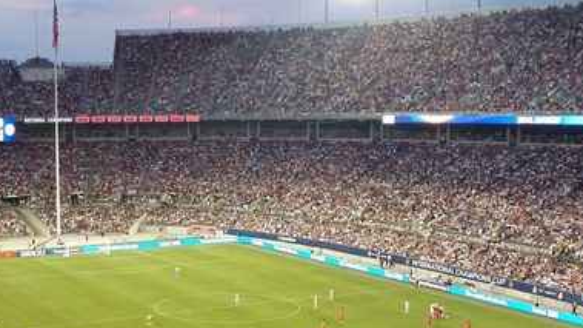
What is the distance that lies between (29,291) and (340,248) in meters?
22.5

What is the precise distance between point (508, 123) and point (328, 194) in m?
14.8

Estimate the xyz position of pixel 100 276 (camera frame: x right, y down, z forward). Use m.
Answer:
(-12.34, 7.28, 63.22)

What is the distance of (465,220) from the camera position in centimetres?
6902

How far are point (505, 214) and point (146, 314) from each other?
2686 centimetres

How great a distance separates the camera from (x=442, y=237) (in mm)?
67922

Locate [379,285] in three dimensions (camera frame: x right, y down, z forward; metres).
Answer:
(5.33, 7.47, 61.53)

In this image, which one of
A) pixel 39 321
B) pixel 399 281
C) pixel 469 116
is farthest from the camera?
pixel 469 116

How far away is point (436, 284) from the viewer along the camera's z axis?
60750 millimetres

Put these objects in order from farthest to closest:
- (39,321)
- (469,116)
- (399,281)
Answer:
(469,116) > (399,281) > (39,321)

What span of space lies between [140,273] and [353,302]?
51.2ft

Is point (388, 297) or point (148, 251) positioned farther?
point (148, 251)

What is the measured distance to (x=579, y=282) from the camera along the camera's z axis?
5633 centimetres

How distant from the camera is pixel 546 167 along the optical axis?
236 ft

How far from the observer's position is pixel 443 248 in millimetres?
65934

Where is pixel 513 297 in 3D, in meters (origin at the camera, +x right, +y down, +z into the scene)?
(12.32, 7.52, 56.88)

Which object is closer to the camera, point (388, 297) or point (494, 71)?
point (388, 297)

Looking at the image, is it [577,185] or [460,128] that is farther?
[460,128]

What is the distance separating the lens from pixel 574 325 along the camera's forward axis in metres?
52.5

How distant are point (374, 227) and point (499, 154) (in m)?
11.5

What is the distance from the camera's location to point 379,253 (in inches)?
2618

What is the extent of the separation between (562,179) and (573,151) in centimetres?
408

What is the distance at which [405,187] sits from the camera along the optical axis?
7731 cm
